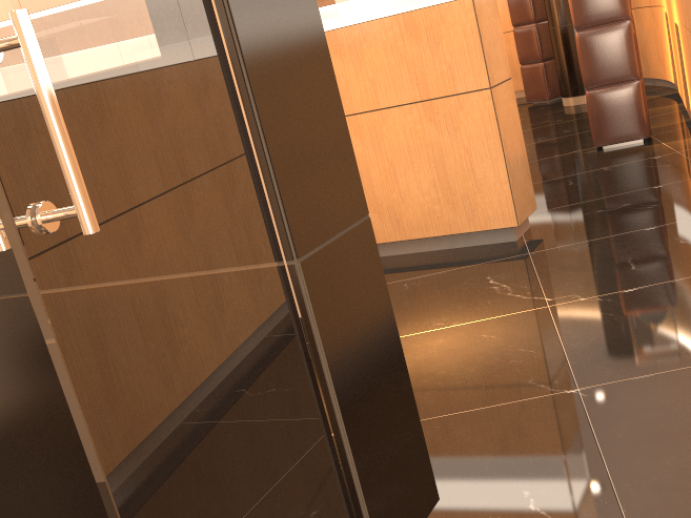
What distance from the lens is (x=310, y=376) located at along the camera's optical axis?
222 cm

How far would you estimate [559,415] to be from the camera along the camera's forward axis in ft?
10.4

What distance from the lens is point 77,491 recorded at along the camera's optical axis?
9.19ft

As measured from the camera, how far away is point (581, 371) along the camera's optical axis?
349 centimetres

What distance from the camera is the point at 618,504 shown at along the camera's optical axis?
8.33 ft

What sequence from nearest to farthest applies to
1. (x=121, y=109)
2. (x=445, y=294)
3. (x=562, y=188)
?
(x=121, y=109), (x=445, y=294), (x=562, y=188)

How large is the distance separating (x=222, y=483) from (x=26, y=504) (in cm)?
144

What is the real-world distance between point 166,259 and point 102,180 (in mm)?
208

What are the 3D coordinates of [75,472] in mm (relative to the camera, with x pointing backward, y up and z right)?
(-2777, -625, -787)

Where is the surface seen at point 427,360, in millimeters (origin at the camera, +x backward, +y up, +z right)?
(-4015, -442, 355)

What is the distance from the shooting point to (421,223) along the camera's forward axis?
19.0ft

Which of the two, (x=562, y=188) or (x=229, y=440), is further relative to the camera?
(x=562, y=188)

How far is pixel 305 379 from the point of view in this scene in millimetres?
2193

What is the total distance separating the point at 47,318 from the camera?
137 cm

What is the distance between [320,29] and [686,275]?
2.55m

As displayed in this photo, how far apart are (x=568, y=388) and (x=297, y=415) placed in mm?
1568

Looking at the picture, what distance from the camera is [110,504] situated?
56.5 inches

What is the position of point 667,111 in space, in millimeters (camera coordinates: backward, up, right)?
(-8950, 1441, 3141)

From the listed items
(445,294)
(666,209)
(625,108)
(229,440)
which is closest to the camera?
(229,440)

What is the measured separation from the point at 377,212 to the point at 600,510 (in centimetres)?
355

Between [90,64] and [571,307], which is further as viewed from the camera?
[571,307]

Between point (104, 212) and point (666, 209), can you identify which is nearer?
point (104, 212)

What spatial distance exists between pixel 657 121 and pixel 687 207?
344 centimetres
